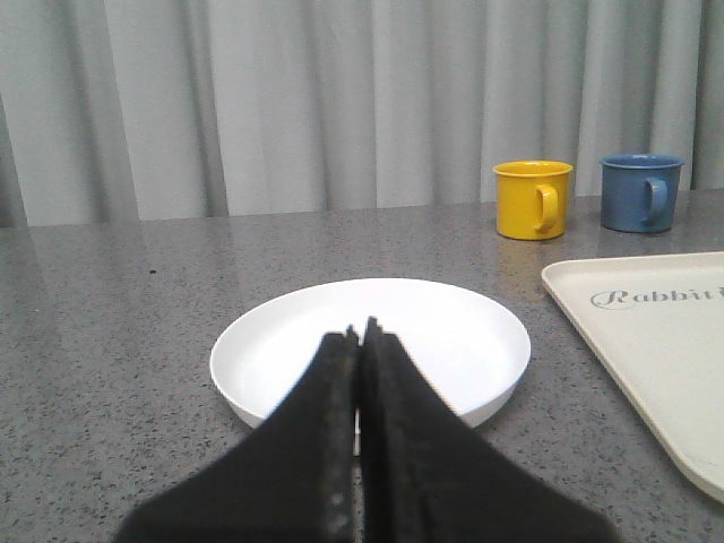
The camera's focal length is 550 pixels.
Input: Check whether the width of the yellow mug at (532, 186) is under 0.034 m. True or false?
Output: false
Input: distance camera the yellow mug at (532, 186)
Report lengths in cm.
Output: 52.8 cm
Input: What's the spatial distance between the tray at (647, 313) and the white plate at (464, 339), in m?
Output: 0.126 m
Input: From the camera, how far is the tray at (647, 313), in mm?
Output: 372 mm
